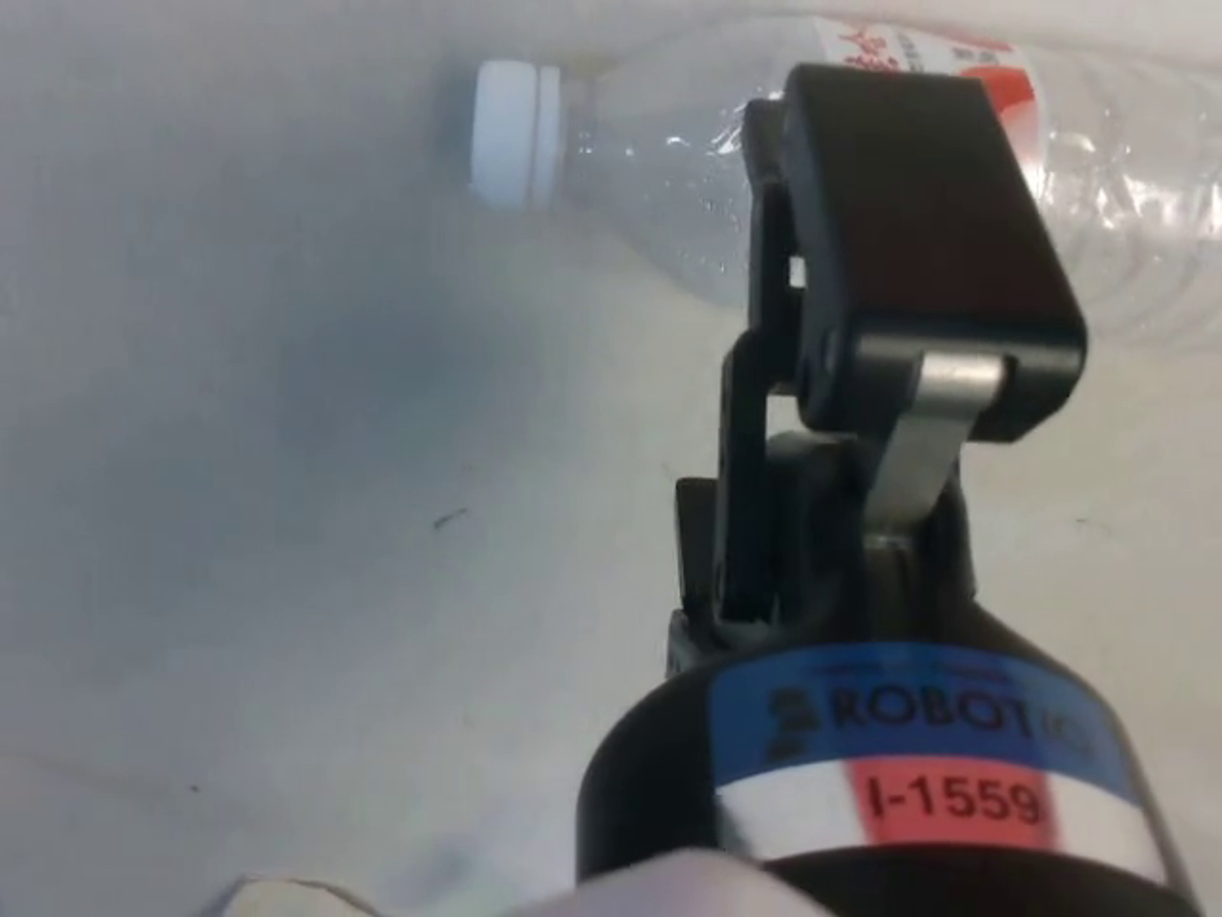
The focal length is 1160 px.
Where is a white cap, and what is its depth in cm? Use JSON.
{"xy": [516, 138], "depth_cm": 25.4}
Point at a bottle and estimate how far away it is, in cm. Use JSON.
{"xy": [1114, 134], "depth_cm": 25.0}
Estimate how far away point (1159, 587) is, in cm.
45.0
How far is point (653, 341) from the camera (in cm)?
35.2
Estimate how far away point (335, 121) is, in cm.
29.6
